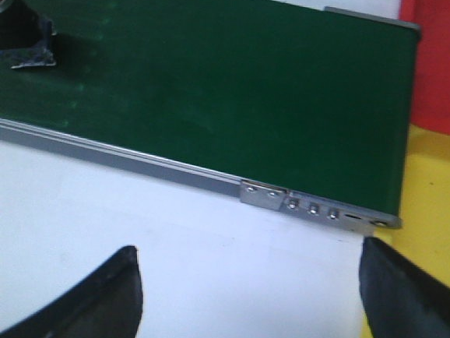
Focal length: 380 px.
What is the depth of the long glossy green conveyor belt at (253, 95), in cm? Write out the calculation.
Physical size ≈ 26.5 cm
Edge pixels: (56, 56), (407, 126)
Size in pixels = sqrt((407 - 56)^2 + (126 - 56)^2) = 358 px
Distance = focal length * physical size / size in pixels = 380 * 26.5 / 358 = 28.1 cm
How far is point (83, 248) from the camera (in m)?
0.317
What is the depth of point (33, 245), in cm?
31.7
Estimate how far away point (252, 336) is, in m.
0.301
